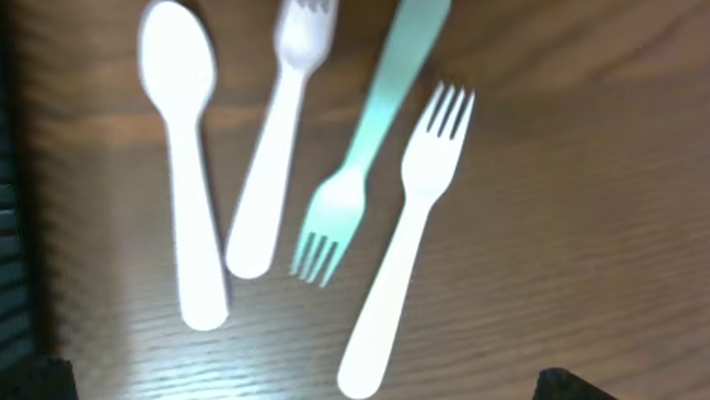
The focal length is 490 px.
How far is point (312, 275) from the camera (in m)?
0.252
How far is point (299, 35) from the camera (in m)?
0.241
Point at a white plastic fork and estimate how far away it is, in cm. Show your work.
Pixel: (430, 162)
Endpoints: (351, 398), (454, 88)
Size in pixels = sqrt((454 - 351)**2 + (398 - 88)**2) = 327 px
Physical size ~ 16.6 cm
Depth = focal length * physical size / size in pixels = 490 * 16.6 / 327 = 24.9 cm
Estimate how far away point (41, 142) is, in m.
0.250
